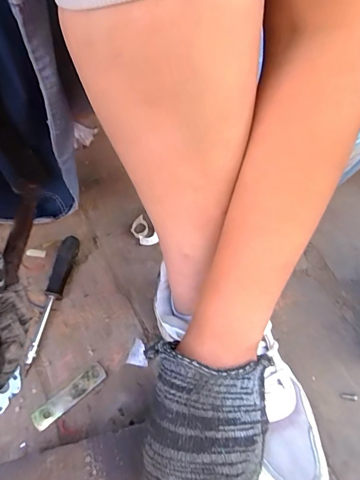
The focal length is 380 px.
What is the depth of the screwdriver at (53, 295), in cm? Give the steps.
Edges: (73, 236), (27, 367)
Physical size parallel to the image plane ≈ 16.8 cm
Apparent size = √((73 - 27)² + (367 - 236)²) = 139 px
Depth = focal length · physical size / apparent size = 380 · 16.8 / 139 = 45.9 cm
